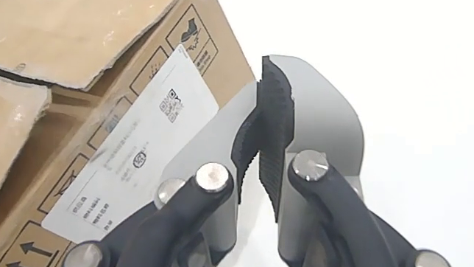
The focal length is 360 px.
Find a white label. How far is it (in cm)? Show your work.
Pixel: (117, 183)
Edges: (72, 241), (200, 76)
Size in pixels = √((200 − 72)² + (241 − 76)²) = 209 px
Actual size ≈ 12.9 cm
Depth = focal length × actual size / size in pixels = 360 × 12.9 / 209 = 22.2 cm
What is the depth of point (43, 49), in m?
0.222
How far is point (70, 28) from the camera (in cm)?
23.2
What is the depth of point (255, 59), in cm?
40.2
